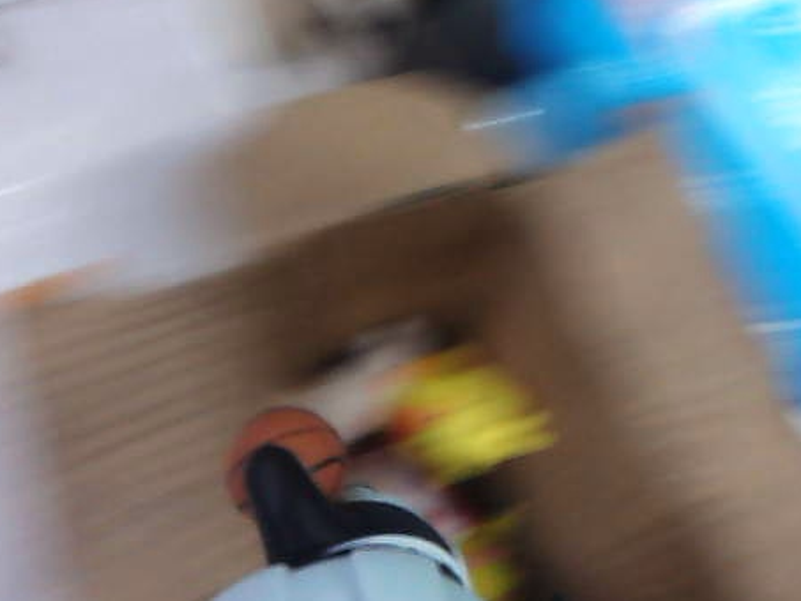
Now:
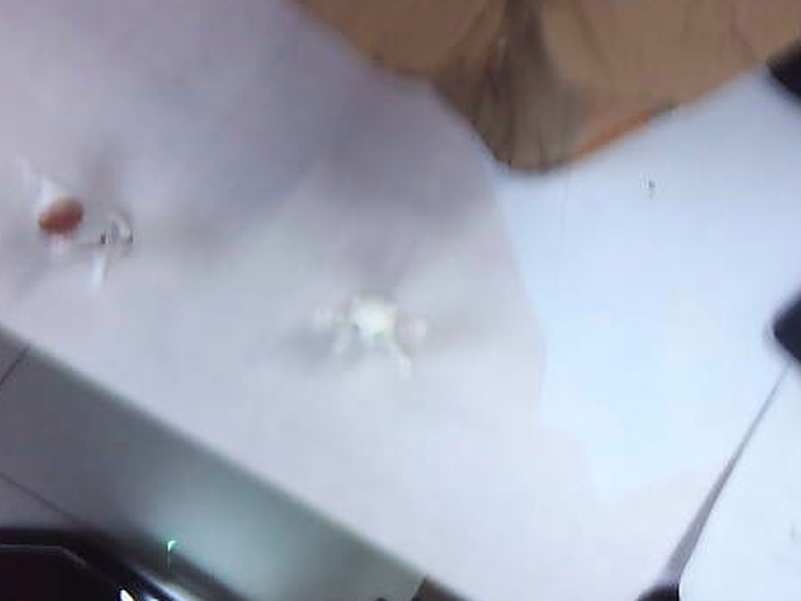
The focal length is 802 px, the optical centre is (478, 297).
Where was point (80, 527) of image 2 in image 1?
out of view
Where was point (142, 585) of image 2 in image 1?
out of view
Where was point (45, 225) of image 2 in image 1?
out of view
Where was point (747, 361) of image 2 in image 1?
out of view
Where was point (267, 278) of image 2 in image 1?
out of view
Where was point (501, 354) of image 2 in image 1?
out of view
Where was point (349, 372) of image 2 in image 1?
out of view
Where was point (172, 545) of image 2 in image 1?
out of view
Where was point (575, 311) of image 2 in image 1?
out of view
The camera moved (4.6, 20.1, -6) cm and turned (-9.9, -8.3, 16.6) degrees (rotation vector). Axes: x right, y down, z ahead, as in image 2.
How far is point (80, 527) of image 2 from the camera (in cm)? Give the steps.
Match in image 1: out of view, so can't triangulate
Depth by eye ≈ 103.1 cm
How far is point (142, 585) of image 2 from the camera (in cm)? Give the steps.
Match in image 1: out of view, so can't triangulate
Depth by eye ≈ 97.5 cm
